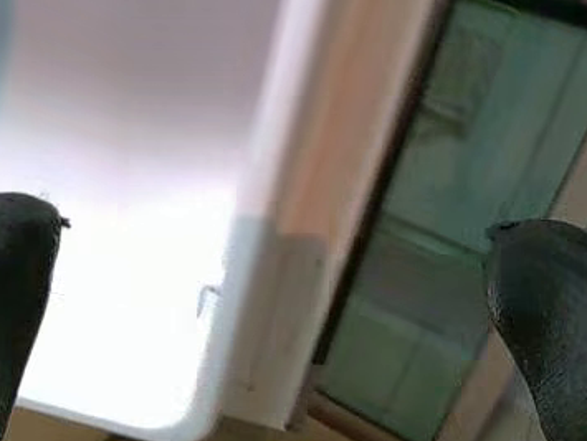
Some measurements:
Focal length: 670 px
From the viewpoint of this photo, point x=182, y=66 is 10.3 inches away.
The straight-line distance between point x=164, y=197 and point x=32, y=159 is 2.5 inches.
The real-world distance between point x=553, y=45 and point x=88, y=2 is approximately 30.7 inches.
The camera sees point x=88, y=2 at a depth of 10.0 inches.
